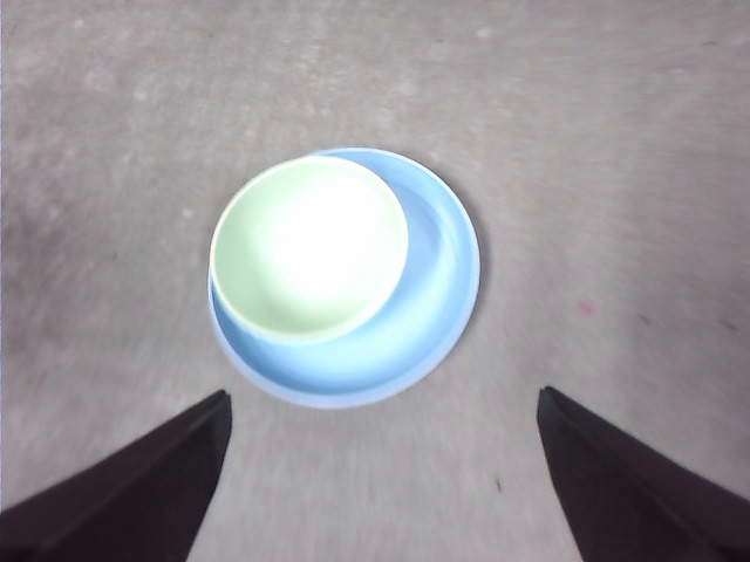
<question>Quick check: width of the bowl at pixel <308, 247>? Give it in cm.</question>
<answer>Something like 13.9 centimetres.</answer>
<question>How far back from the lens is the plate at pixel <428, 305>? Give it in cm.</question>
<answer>38.9 centimetres or so.</answer>
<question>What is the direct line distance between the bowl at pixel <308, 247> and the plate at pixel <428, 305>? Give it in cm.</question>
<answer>The distance is about 10.9 centimetres.</answer>
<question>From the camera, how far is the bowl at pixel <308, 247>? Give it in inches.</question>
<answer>Depth: 16.7 inches.</answer>
